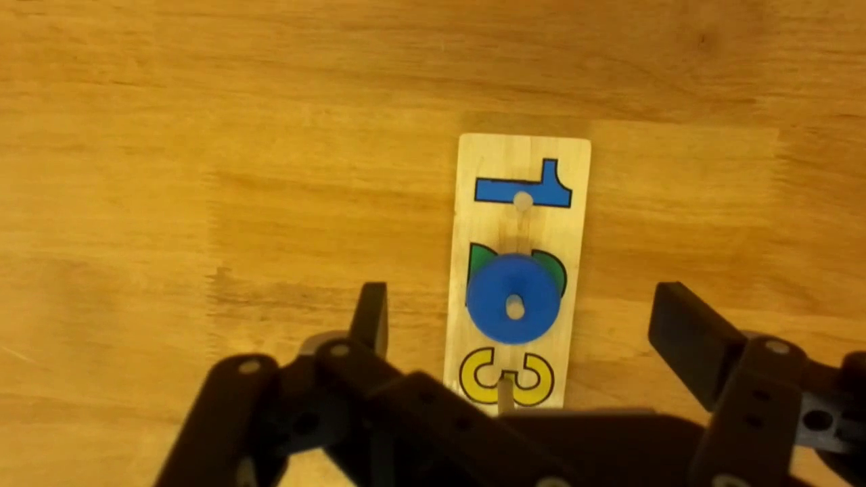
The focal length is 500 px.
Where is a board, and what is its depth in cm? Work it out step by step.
Pixel: (521, 171)
Edges: (450, 270), (576, 279)
Apparent size = sqrt((576 - 450)**2 + (279 - 270)**2) = 126 px
Actual size ~ 5.4 cm
Distance from the camera = focal length * actual size / apparent size = 500 * 5.4 / 126 = 21.4 cm
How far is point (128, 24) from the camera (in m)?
0.217
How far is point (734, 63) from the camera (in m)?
0.194
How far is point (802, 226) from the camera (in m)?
0.203
